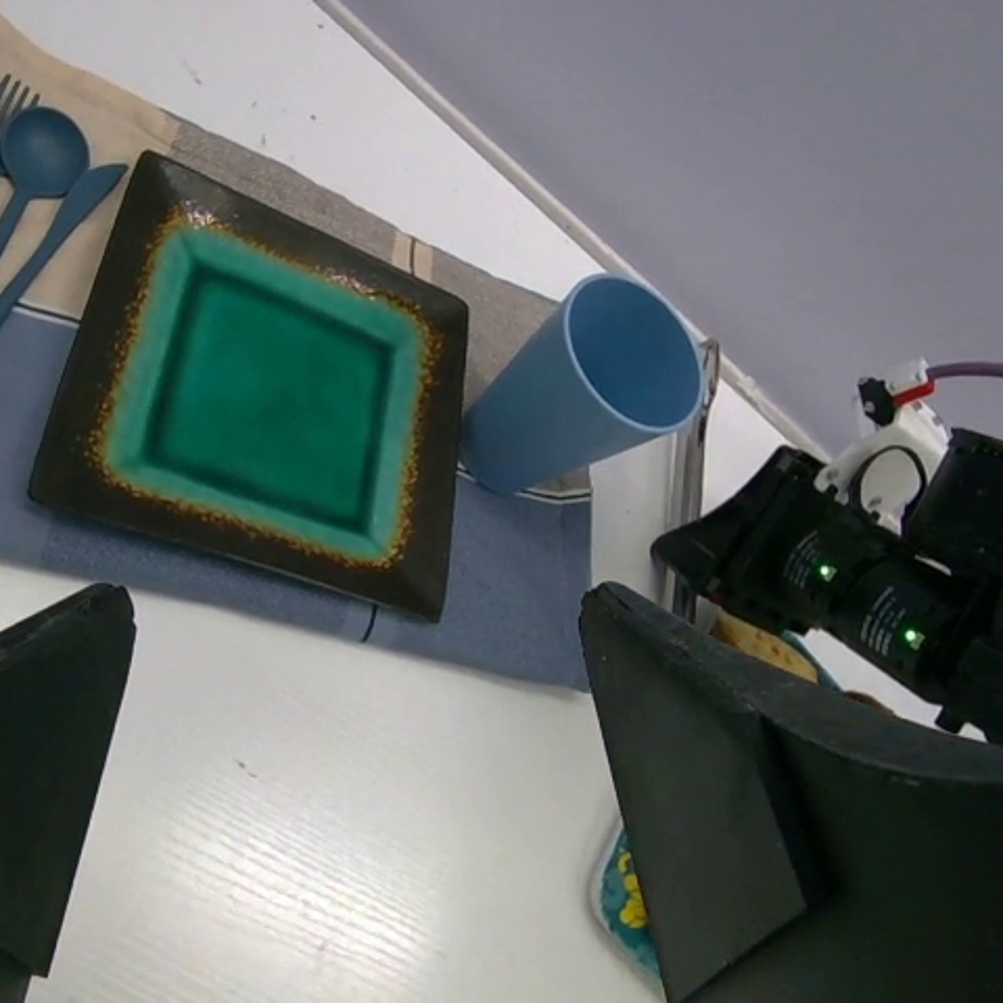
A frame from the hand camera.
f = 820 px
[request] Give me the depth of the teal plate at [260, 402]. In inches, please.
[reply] Roughly 16.4 inches.
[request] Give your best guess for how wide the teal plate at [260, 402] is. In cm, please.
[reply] Maybe 20.4 centimetres.
